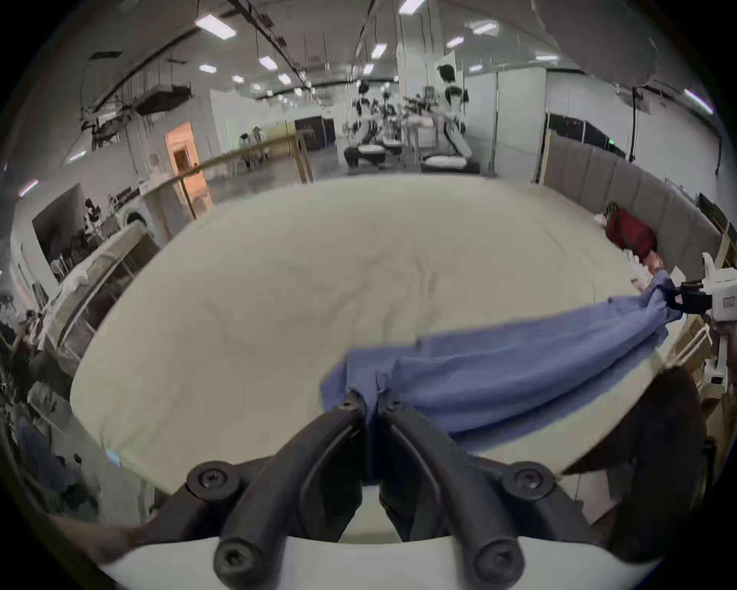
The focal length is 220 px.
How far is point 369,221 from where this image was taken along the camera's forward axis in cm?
53.4

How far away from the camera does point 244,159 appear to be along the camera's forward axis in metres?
4.936

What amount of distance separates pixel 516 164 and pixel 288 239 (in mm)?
3228

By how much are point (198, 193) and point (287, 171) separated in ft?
10.235

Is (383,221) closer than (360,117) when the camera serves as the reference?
Yes

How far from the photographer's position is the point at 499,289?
320mm

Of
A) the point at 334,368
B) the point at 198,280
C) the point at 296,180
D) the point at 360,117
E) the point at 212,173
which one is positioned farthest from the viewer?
the point at 212,173

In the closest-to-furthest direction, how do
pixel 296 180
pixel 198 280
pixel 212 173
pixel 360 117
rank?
pixel 198 280 < pixel 360 117 < pixel 296 180 < pixel 212 173

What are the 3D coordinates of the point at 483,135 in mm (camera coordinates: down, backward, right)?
(-2621, -2601, 1877)

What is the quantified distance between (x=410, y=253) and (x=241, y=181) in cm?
591.1

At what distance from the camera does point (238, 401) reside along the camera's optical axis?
209mm

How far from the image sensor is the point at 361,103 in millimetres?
2566

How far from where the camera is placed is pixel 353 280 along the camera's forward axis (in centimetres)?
35.8

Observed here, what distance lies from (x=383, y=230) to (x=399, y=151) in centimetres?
472.1

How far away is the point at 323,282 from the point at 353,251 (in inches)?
4.11

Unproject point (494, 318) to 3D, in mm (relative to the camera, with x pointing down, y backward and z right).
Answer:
(32, -277, 178)

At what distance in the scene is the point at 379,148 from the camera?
10.289ft

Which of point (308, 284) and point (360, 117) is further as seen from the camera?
point (360, 117)

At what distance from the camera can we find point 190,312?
332 mm

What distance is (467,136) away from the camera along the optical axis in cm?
302.1

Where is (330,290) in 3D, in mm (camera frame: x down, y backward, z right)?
(-9, -343, -61)

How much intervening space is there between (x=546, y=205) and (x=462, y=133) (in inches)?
81.93

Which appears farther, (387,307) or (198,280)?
(198,280)
